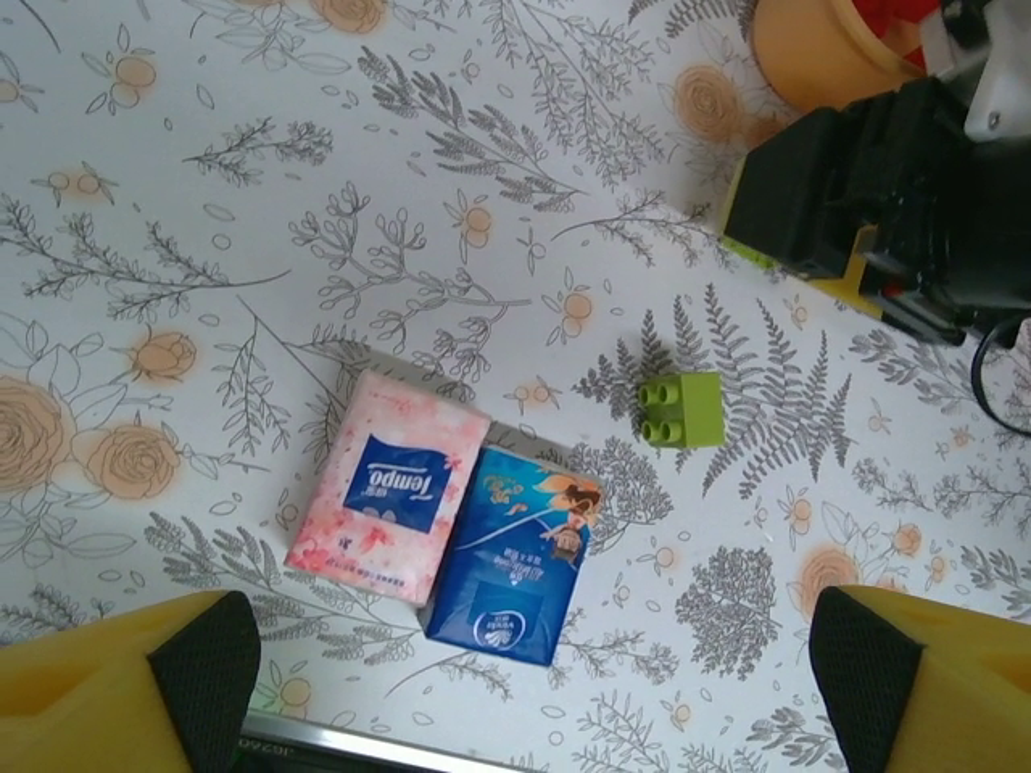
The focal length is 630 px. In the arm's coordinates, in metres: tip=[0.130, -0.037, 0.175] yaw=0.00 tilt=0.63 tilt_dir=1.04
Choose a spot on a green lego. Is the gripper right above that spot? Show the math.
Green lego: at (682, 406)
Going straight down, the gripper lands at: (396, 515)
Offset right in the picture ≈ 0.117 m
Offset up in the picture ≈ 0.039 m
Picture right, in the arm's axes = (cos(yaw), sin(yaw)) = (cos(0.00), sin(0.00)) = (1.000, 0.000)
Picture up, in the arm's axes = (-sin(yaw), cos(yaw)) = (0.000, 1.000)
Move = offset right × picture right + offset up × picture up = 0.117 × (1.000, 0.000) + 0.039 × (0.000, 1.000) = (0.117, 0.039) m
Target = tip + move = (0.130, -0.037) + (0.117, 0.039) = (0.247, 0.002) m
Length of the move = √(0.117² + 0.039²) = 0.123 m
Lined up (within 0.02 m)? 0.123 ≥ 0.02, so no
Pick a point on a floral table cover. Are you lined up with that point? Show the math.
Floral table cover: at (269, 200)
Going straight down, the gripper lands at: (396, 515)
Offset right in the picture ≈ -0.046 m
Offset up in the picture ≈ 0.121 m
Picture right, in the arm's axes = (cos(yaw), sin(yaw)) = (cos(0.00), sin(0.00)) = (1.000, 0.000)
Picture up, in the arm's axes = (-sin(yaw), cos(yaw)) = (0.000, 1.000)
Move = offset right × picture right + offset up × picture up = -0.046 × (1.000, 0.000) + 0.121 × (0.000, 1.000) = (-0.046, 0.121) m
Target = tip + move = (0.130, -0.037) + (-0.046, 0.121) = (0.084, 0.084) m
Length of the move = √((-0.046)² + 0.121²) = 0.129 m
Lined up (within 0.02 m)? 0.129 ≥ 0.02, so no
